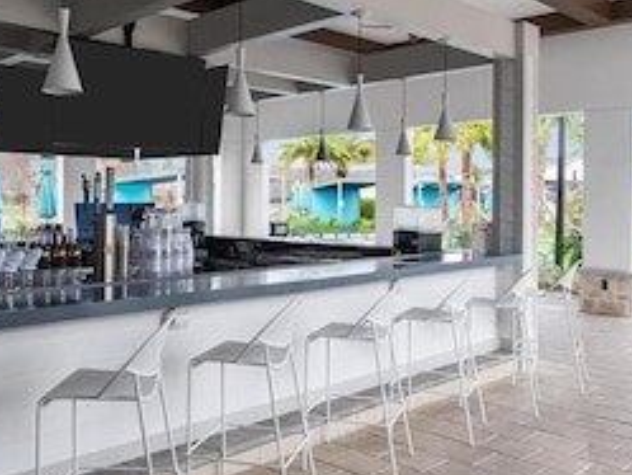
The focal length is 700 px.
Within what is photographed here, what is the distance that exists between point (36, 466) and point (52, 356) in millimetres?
450

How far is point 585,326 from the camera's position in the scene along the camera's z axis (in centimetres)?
788

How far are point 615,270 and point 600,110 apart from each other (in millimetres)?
1853

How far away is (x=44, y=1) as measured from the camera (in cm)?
568

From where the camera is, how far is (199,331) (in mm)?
3512

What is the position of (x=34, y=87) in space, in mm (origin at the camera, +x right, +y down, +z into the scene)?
(-2246, -1191, 5317)

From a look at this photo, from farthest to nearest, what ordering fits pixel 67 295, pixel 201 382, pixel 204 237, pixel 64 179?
pixel 64 179, pixel 204 237, pixel 201 382, pixel 67 295

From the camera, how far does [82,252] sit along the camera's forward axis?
371 centimetres

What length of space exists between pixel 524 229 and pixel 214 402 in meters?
3.35

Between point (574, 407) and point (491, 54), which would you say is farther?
point (491, 54)

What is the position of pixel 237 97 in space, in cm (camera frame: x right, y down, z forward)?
(-55, -96, 470)

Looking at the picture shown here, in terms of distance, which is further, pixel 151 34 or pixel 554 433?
pixel 151 34

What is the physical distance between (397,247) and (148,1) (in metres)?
2.74

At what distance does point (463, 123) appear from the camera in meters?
9.93

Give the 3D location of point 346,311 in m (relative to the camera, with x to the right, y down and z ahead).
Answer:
(0.16, 0.44, 4.44)

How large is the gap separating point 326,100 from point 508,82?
5401 mm

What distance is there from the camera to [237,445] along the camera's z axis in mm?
3536

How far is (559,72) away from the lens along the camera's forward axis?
8.73 metres

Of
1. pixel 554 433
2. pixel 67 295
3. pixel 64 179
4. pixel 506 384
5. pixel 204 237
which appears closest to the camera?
pixel 67 295

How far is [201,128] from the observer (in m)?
6.17

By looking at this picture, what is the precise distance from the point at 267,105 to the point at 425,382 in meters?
7.91

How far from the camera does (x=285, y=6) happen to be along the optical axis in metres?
6.03

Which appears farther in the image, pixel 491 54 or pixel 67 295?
pixel 491 54
